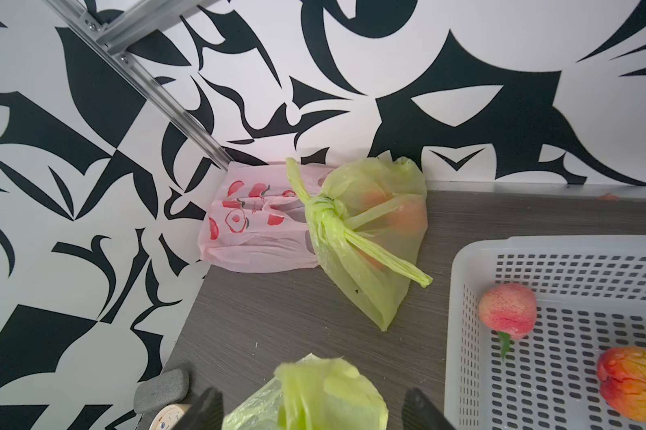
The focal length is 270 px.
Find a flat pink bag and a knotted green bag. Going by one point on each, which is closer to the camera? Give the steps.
Flat pink bag: pixel (256, 224), depth ≈ 65.4 cm
Knotted green bag: pixel (365, 236), depth ≈ 39.0 cm
Depths: 39.0 < 65.4
Closer: knotted green bag
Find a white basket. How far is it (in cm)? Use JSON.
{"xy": [455, 337], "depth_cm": 31.4}
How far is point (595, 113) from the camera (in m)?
0.337
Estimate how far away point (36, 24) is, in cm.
46.0
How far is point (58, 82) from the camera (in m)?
0.493
